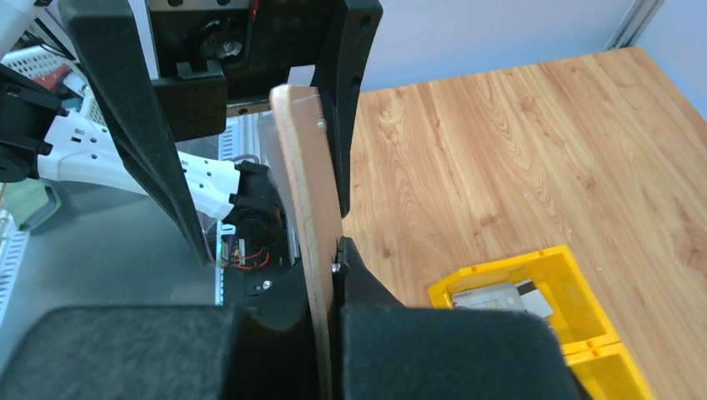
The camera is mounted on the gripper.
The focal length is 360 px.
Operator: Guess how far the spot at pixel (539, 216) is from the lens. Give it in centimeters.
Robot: Approximately 55.5 centimeters.
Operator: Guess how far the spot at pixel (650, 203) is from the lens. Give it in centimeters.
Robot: Approximately 54.9 centimeters.
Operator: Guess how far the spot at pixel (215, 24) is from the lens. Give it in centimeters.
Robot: Approximately 16.3 centimeters.
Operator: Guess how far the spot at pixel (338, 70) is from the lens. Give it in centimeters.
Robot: Approximately 18.7 centimeters.
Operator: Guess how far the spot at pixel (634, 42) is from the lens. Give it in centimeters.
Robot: Approximately 72.5 centimeters.
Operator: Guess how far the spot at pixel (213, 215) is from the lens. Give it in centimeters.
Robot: Approximately 44.6 centimeters.
